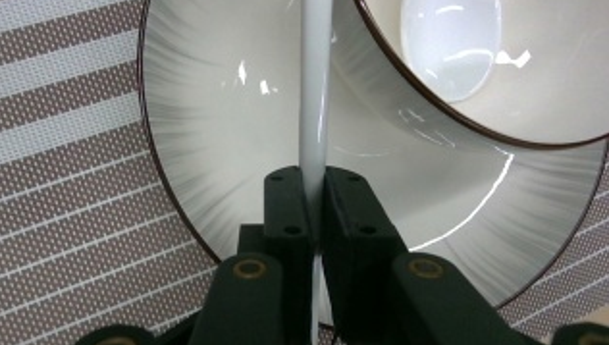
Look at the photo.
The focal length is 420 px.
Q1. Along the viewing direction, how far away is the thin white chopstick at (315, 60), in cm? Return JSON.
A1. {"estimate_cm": 9.0}

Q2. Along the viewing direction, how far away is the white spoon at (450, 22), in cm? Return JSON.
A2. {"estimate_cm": 15.2}

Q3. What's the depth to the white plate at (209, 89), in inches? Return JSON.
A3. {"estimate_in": 6.1}

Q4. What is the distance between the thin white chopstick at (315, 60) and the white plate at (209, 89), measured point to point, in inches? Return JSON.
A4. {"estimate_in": 2.9}

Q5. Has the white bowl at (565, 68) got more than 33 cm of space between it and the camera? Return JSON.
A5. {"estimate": false}

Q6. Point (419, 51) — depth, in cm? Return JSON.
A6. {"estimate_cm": 15.0}

